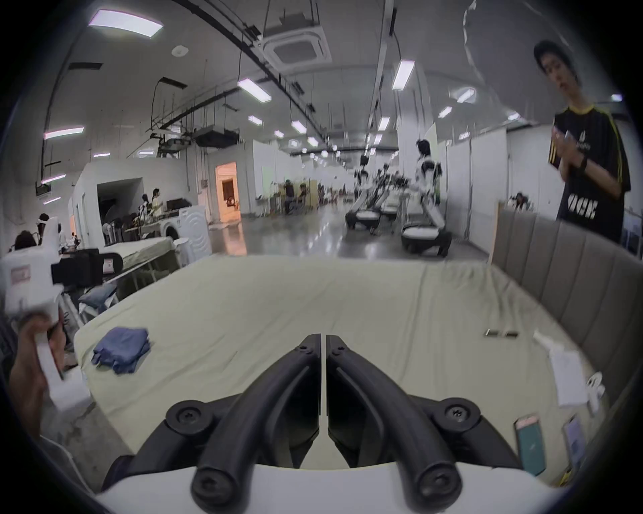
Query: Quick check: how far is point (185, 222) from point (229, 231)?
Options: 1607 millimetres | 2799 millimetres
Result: 2799 millimetres
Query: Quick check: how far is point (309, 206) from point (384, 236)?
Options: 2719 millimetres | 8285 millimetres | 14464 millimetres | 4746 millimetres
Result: 4746 millimetres
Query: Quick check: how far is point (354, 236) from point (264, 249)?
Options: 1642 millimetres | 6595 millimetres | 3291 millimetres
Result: 1642 millimetres
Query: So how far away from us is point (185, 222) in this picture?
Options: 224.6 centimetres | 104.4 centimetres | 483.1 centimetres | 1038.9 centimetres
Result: 224.6 centimetres
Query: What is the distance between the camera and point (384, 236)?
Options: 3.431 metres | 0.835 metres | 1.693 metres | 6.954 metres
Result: 3.431 metres
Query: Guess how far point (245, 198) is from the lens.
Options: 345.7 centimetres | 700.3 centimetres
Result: 700.3 centimetres
